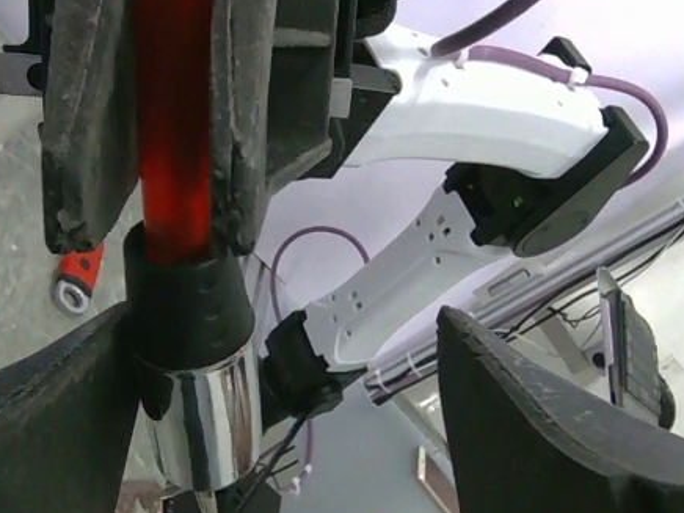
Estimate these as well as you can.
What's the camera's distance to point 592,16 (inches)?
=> 32
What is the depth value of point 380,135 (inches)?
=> 12
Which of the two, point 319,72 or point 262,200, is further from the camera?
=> point 319,72
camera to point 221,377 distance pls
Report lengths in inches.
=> 5
